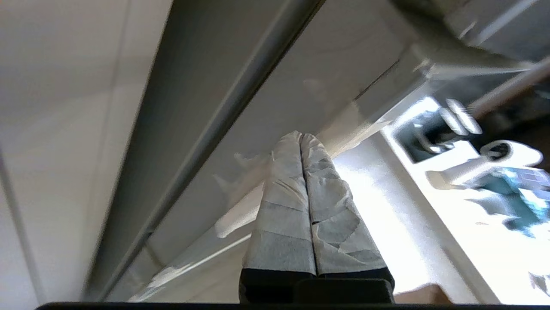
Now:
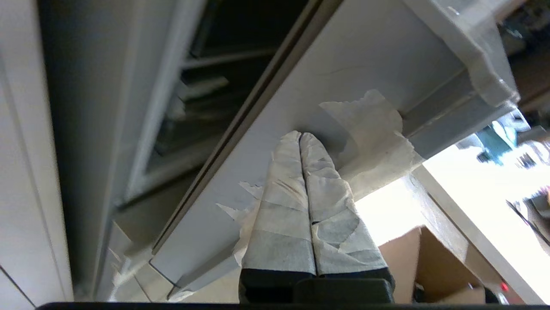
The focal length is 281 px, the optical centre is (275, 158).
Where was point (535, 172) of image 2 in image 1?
out of view
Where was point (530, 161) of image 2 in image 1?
out of view
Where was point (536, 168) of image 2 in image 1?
out of view
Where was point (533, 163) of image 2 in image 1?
out of view
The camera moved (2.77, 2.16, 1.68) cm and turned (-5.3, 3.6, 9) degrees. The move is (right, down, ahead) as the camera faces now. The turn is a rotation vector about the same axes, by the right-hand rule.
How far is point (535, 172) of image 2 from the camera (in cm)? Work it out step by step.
Same point in image 1: out of view, so can't triangulate
Depth ≈ 95.0 cm
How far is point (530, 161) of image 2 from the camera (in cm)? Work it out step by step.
Same point in image 1: out of view, so can't triangulate
Depth ≈ 94.4 cm
